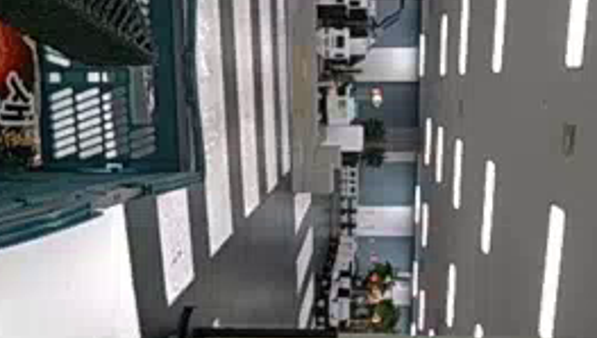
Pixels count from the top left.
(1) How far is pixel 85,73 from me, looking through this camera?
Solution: Around 497 mm.
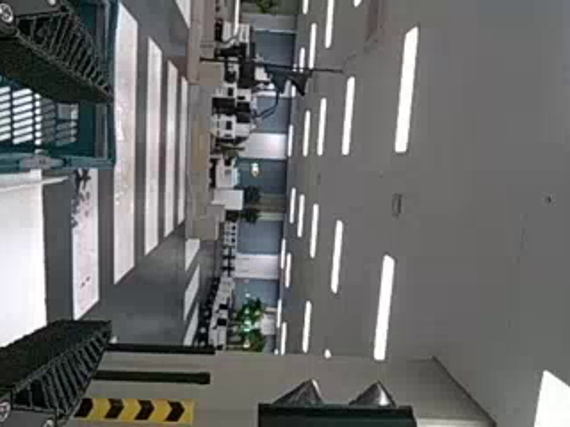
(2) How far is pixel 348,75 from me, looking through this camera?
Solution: Around 6581 mm.
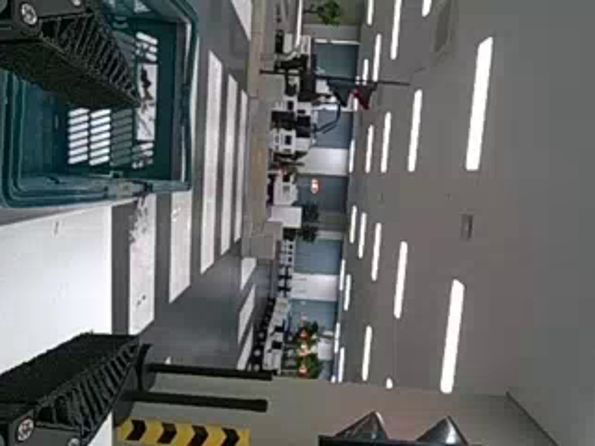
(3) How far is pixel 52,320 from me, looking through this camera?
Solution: Around 488 mm.
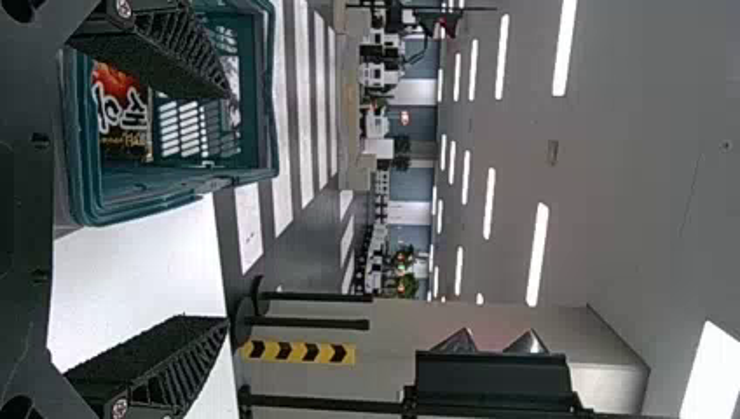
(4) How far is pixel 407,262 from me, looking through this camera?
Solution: Around 10682 mm.
